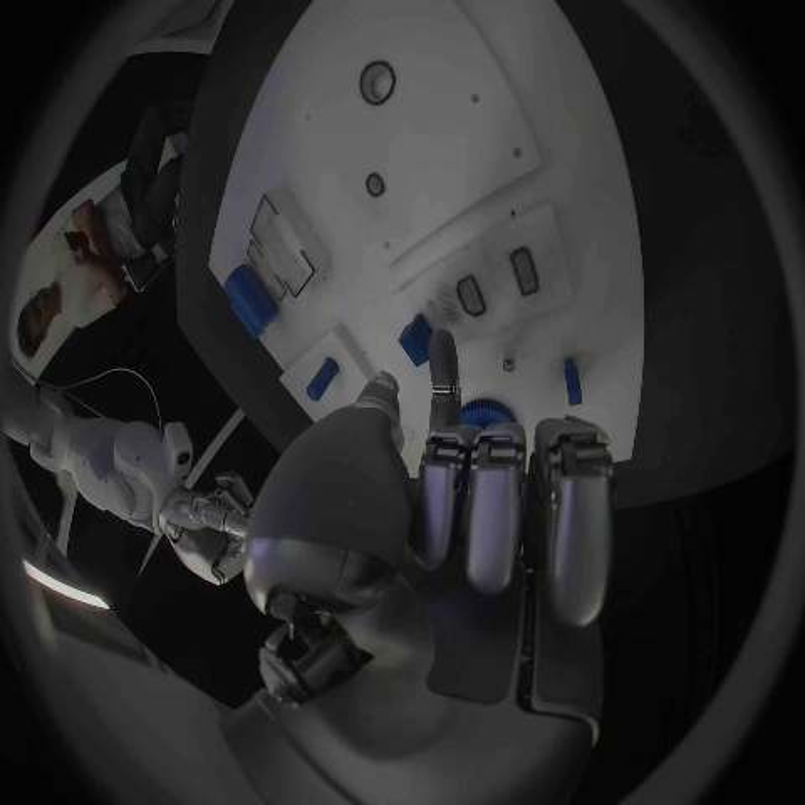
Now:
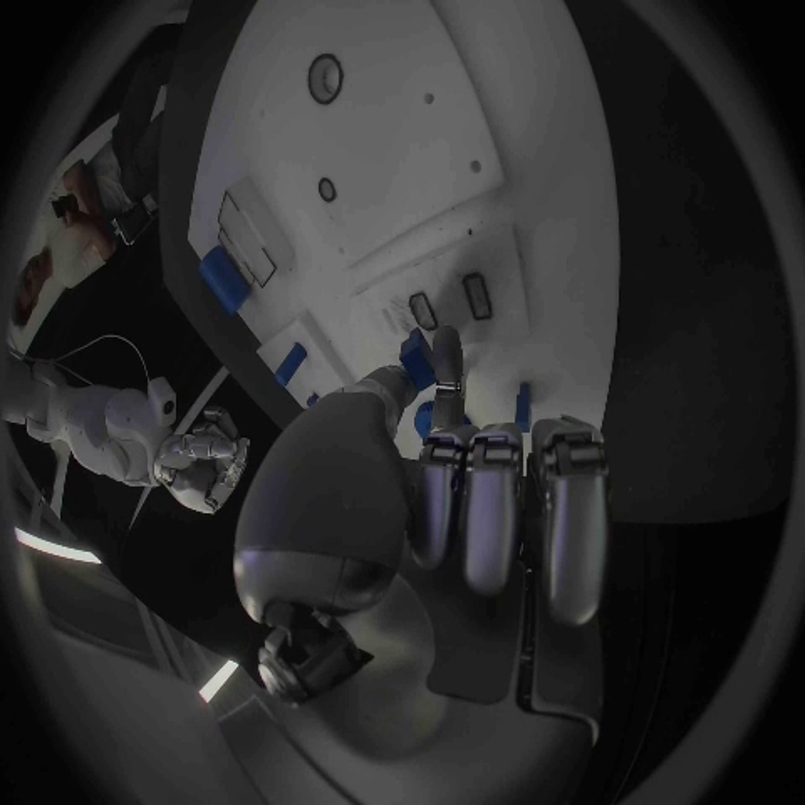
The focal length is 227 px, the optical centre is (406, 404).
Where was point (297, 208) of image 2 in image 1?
[337, 211]
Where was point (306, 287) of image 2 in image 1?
[341, 295]
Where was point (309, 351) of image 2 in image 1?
[341, 365]
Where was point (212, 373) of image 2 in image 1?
[225, 419]
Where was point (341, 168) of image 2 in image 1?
[391, 163]
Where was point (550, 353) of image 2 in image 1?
[590, 321]
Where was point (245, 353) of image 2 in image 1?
[264, 389]
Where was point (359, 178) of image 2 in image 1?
[409, 170]
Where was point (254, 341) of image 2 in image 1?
[276, 368]
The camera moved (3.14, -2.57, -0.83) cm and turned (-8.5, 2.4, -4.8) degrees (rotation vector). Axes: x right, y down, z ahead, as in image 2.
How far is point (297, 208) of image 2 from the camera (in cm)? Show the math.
Same point in image 1: (337, 211)
Lens distortion: too large to triangulate
Depth by eye ≈ 12.6 cm
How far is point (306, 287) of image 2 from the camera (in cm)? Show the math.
Same point in image 1: (341, 295)
Lens distortion: too large to triangulate
Depth by eye ≈ 17.7 cm
